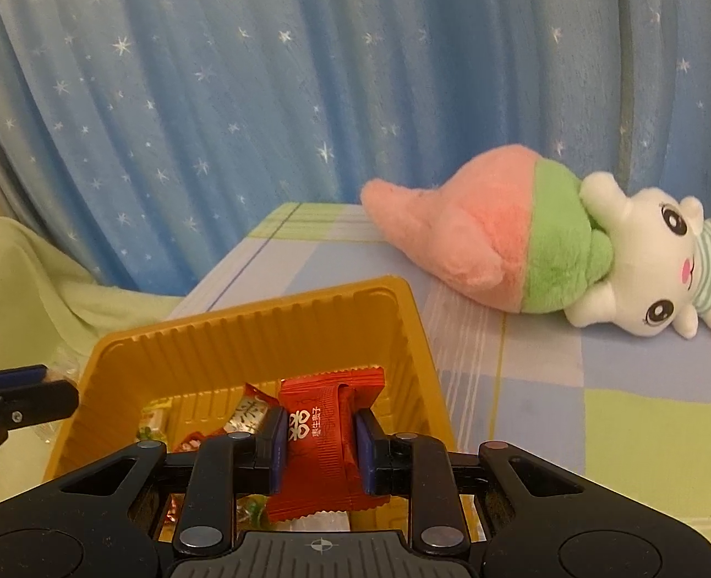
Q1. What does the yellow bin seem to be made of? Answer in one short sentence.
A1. It seems to be made of plastic.

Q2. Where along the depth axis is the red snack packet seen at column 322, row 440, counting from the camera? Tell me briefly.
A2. Roughly 12.4 cm from the viewpoint.

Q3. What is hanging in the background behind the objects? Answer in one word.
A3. Curtain

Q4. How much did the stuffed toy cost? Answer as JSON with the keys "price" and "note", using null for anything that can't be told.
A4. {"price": null, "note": "The price can't be told from the photo."}

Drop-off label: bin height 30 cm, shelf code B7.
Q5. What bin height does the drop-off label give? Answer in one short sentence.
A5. The label gives a bin height of 30 cm.

